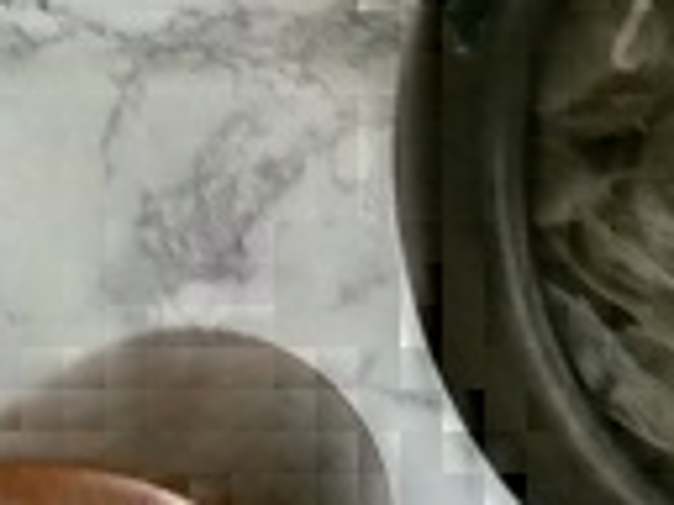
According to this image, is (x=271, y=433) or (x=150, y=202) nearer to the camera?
(x=271, y=433)

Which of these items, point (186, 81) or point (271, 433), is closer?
point (271, 433)

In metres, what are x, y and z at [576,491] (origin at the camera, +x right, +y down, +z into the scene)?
(0.034, 0.035, 0.232)

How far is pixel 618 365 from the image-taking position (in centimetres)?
23.1

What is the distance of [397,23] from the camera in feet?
1.204

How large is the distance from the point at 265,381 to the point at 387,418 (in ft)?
0.144

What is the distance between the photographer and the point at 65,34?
1.215ft

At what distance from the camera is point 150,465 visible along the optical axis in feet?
0.798

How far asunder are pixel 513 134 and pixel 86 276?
0.169 meters

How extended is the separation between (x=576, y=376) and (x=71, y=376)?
0.513ft

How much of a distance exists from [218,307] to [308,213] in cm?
2.9

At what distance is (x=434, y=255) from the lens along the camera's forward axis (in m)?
0.241

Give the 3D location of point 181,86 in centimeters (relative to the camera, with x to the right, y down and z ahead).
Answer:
(-3.4, -3.6, 37.0)

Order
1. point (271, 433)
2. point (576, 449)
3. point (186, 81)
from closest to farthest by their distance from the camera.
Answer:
point (576, 449) < point (271, 433) < point (186, 81)

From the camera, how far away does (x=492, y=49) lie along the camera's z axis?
22.7cm

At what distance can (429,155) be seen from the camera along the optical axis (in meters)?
0.240

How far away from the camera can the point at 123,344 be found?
0.373 metres

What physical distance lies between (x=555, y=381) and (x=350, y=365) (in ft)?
0.486

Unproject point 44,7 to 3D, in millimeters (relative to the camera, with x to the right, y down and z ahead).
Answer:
(-62, -53, 370)

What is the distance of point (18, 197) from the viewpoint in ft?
1.226

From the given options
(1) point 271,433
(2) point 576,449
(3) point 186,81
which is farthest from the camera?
(3) point 186,81

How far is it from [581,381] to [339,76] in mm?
152

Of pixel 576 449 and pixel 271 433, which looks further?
pixel 271 433
